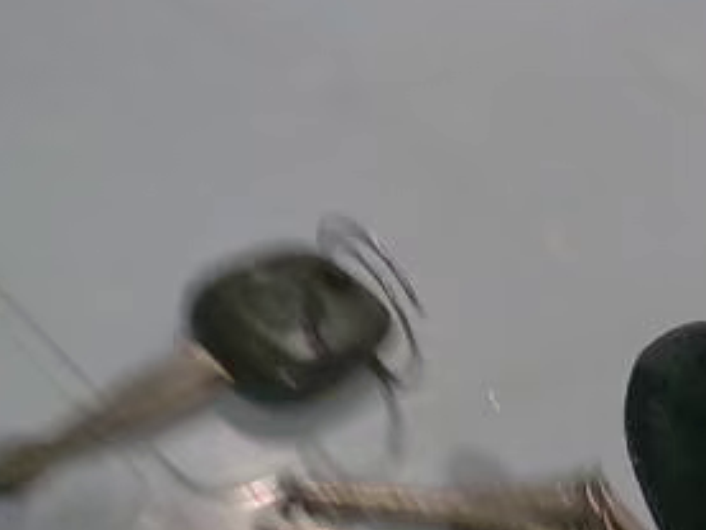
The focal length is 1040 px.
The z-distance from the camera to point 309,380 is 18cm.
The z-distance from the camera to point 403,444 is 18cm.
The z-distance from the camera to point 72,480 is 16cm.
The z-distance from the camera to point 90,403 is 18cm.
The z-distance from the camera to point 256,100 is 28cm.
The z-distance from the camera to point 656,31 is 36cm.
